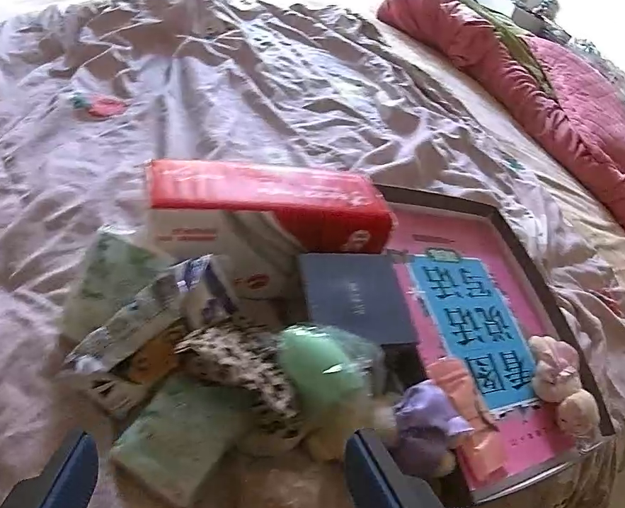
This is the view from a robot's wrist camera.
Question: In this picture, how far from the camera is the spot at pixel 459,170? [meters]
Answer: The depth is 0.620m.

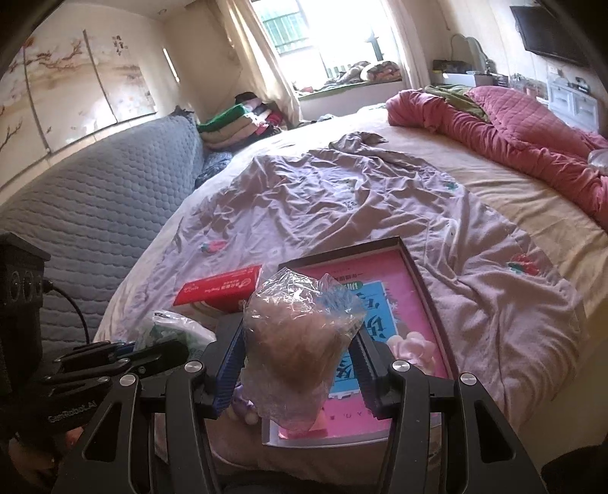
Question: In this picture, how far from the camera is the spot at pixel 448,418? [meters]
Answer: The depth is 0.056m.

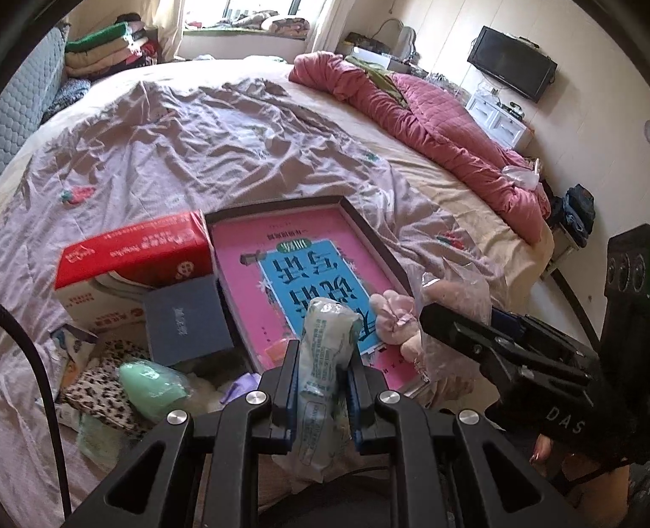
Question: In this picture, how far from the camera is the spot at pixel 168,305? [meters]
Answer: The depth is 0.199m.

